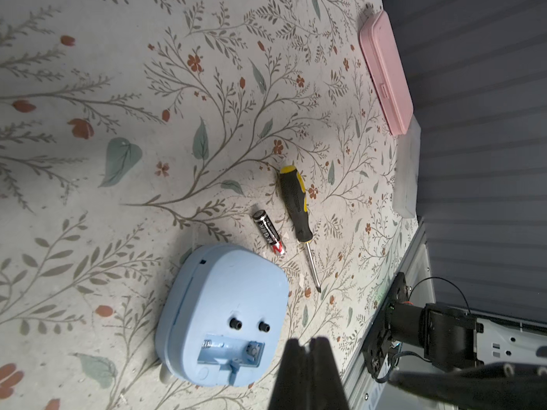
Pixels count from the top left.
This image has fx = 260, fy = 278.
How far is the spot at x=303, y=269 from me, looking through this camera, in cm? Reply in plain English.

The depth of the spot at x=303, y=269 is 30.8 cm.

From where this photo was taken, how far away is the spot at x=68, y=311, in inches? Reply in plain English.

The distance from the camera to the spot at x=68, y=311 is 6.4 in.

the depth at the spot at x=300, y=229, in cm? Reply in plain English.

The range from the camera to the spot at x=300, y=229 is 28.7 cm.

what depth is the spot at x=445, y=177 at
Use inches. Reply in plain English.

Looking through the camera, the spot at x=445, y=177 is about 23.0 in away.

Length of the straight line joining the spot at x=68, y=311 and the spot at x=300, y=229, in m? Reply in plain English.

The distance from the spot at x=68, y=311 to the spot at x=300, y=229 is 0.193 m.

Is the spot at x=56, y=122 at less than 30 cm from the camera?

Yes.

